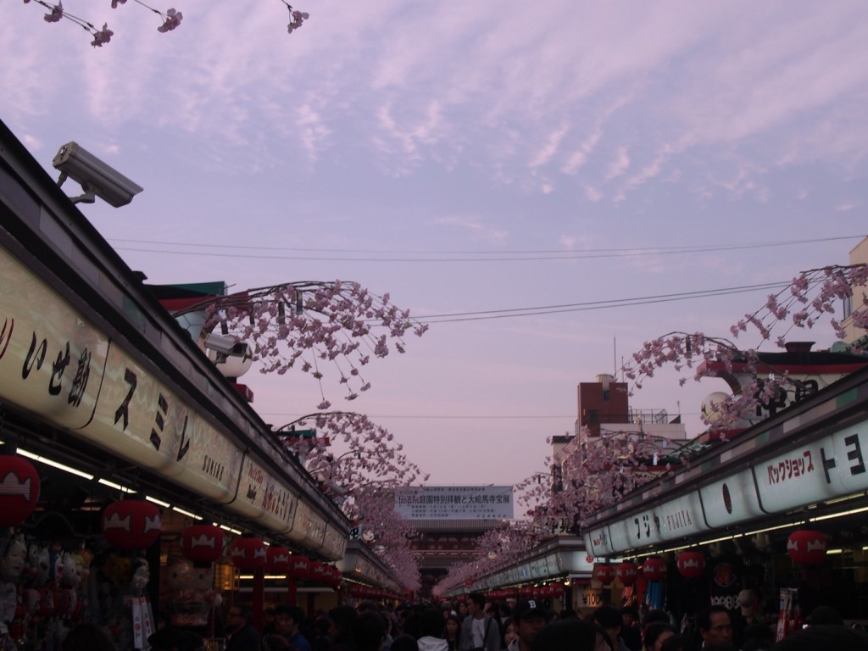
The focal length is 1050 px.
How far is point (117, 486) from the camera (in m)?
10.137
